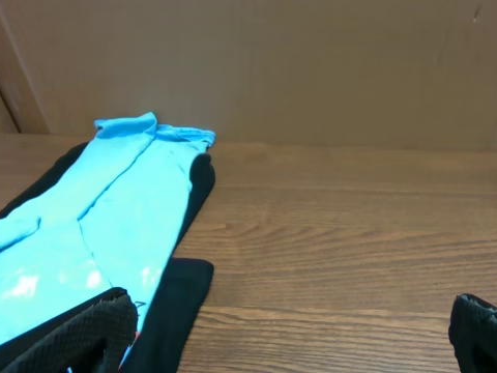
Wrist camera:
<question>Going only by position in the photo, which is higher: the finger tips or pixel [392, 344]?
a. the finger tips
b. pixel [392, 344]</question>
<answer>a.</answer>
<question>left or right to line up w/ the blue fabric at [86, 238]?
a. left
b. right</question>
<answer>a.</answer>
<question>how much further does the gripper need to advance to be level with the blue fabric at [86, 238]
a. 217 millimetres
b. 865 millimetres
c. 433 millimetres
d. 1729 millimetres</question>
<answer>a.</answer>
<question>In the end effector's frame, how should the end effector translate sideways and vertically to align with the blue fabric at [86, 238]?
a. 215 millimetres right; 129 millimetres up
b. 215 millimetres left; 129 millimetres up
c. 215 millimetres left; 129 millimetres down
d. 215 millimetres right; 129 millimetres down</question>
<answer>c.</answer>
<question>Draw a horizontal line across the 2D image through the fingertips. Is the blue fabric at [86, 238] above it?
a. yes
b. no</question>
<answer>a.</answer>
